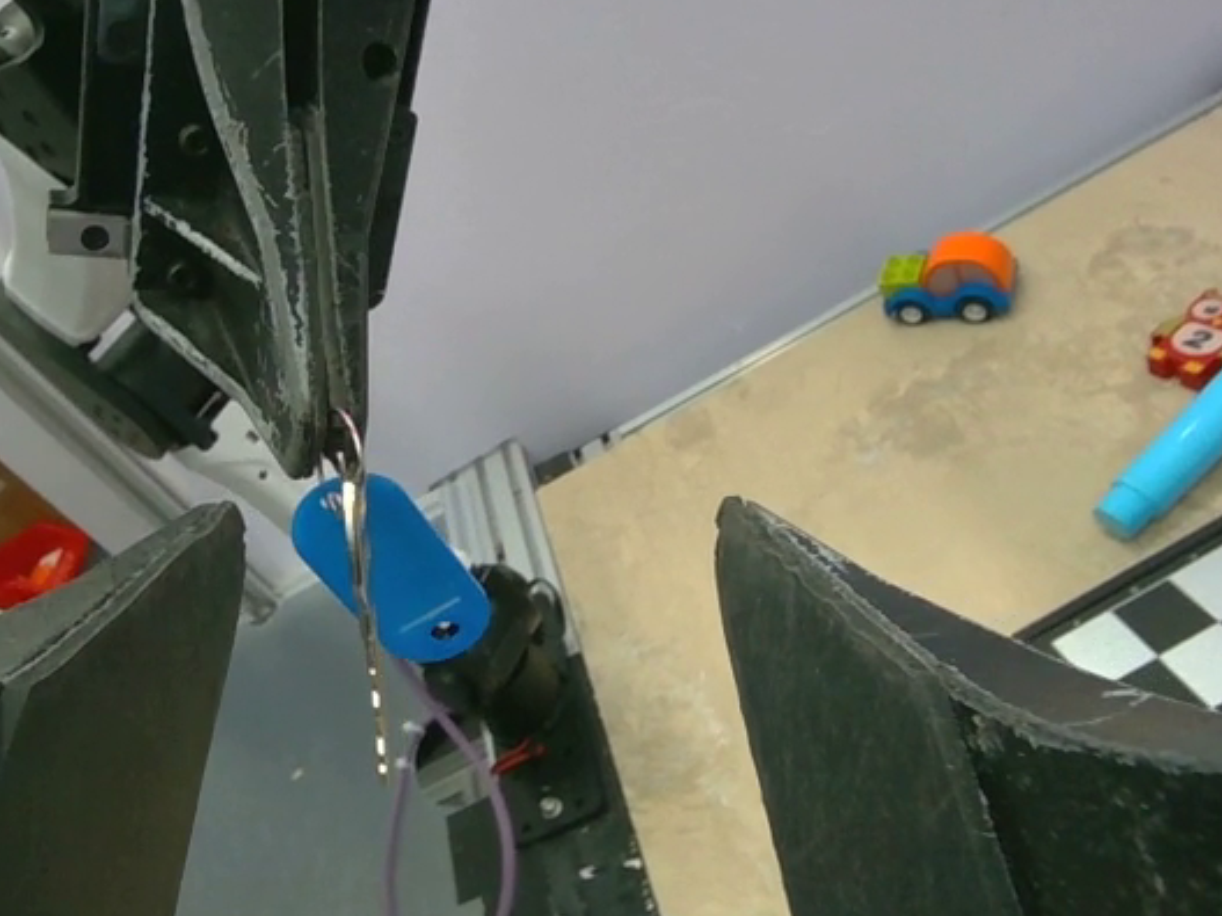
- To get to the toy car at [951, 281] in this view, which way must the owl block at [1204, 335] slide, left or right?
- left
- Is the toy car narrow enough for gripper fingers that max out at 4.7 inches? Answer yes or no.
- yes
